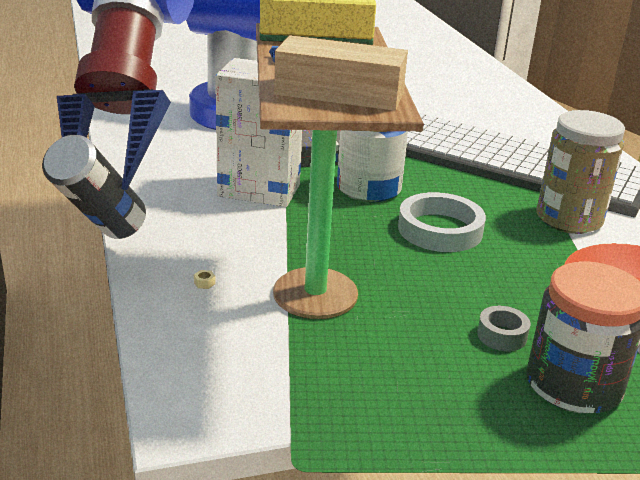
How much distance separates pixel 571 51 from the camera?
11.759 feet

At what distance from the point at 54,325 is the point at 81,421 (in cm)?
37.5

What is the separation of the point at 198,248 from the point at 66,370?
1202 mm

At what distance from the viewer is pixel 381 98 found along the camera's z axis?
0.647 metres

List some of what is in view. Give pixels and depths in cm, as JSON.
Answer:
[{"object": "block", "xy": [340, 72], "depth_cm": 64.5}, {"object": "jar", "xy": [586, 337], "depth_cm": 67.6}]

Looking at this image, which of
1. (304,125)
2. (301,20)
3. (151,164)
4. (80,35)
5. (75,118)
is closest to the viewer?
(304,125)

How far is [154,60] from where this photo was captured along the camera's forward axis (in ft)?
4.744

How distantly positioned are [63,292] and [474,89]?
133.8 centimetres

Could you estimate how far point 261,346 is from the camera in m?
0.779

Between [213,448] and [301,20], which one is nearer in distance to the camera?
[213,448]

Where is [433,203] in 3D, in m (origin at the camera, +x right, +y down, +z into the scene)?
(0.136, -0.044, 1.008)

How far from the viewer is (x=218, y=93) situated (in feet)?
3.146

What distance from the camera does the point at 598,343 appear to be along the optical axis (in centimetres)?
67.6

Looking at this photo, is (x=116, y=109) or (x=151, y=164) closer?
(x=116, y=109)

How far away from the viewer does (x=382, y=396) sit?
0.727 metres

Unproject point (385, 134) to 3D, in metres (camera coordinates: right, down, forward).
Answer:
(0.077, -0.124, 0.988)

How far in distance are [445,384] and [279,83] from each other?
30.0 centimetres

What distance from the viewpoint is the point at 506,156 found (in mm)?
1135
